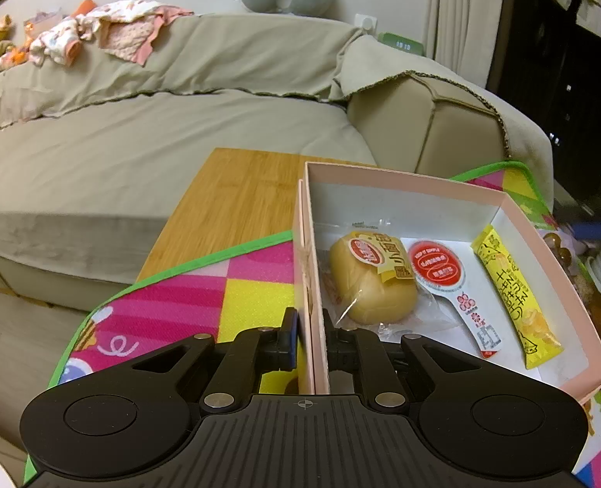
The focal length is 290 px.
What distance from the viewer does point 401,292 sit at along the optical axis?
16.4 cm

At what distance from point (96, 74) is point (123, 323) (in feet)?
3.349

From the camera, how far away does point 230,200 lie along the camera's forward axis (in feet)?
0.921

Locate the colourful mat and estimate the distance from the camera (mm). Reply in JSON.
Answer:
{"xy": [241, 292], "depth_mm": 190}

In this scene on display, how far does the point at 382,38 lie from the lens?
715 mm

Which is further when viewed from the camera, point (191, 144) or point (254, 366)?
point (191, 144)

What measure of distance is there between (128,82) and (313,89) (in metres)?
0.616

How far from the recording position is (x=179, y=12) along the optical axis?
0.651 m

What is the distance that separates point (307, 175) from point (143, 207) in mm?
325

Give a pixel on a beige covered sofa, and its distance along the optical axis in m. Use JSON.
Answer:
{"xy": [187, 118], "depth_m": 0.584}

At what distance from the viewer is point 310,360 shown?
10.0cm

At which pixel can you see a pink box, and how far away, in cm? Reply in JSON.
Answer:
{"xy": [513, 207], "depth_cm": 19.7}

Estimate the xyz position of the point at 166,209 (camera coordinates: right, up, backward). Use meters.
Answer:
(-0.196, 0.050, -0.391)

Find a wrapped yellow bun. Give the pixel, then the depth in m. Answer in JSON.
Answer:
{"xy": [371, 281], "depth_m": 0.163}

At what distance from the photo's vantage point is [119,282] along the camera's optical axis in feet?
1.561

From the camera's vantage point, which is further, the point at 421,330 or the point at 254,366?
the point at 421,330

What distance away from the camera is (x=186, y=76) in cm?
75.2

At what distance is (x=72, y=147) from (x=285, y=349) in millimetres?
693

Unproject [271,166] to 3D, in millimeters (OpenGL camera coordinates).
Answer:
(-35, 93, -339)

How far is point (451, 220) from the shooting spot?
219 mm

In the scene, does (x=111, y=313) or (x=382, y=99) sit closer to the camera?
(x=111, y=313)

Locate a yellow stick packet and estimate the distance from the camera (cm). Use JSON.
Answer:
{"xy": [517, 300], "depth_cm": 17.5}
